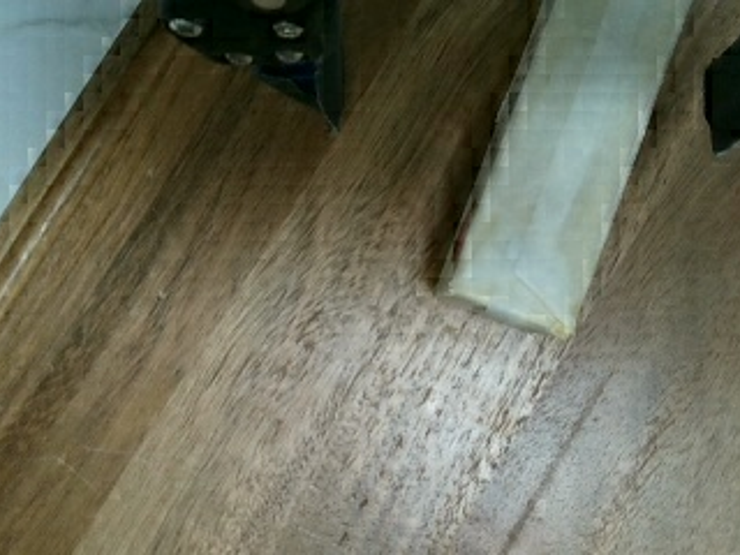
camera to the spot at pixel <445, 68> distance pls 20 cm.
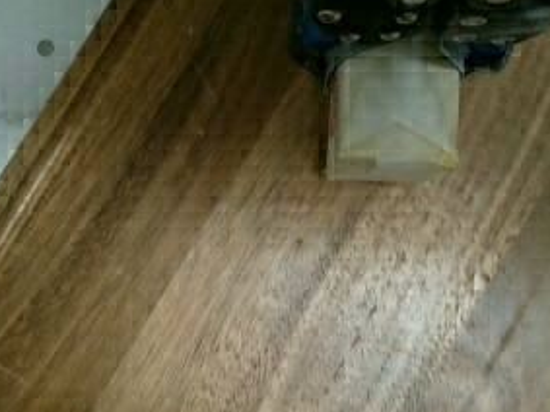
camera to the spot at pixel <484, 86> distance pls 20 cm.
